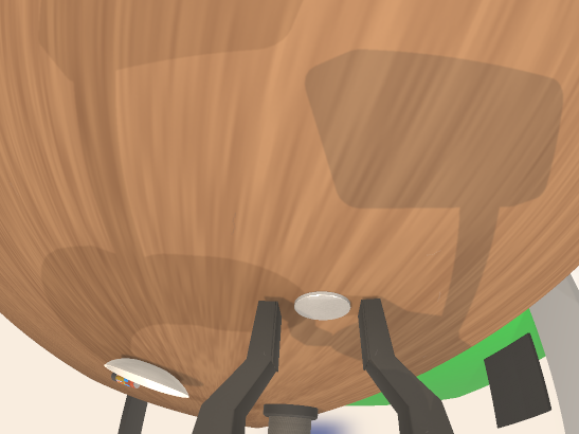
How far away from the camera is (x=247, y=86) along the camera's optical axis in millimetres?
61

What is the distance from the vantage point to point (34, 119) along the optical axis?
7.1cm

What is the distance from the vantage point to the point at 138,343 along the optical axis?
232 mm

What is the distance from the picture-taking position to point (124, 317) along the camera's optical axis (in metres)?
0.183

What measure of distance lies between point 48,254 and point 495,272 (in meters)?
0.251

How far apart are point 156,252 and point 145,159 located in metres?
0.049

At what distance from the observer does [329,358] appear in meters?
0.187

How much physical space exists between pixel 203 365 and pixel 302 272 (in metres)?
0.203

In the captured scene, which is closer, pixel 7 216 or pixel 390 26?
pixel 390 26

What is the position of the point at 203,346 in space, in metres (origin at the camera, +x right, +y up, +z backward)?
(-0.066, -0.099, -0.196)

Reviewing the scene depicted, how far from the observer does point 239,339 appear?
172 mm

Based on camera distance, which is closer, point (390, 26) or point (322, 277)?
point (390, 26)

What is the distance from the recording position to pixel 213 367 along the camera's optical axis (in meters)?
0.245

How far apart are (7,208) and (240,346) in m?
0.176

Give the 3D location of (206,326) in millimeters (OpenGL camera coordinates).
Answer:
(-52, -68, -164)

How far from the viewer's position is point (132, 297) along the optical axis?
153mm
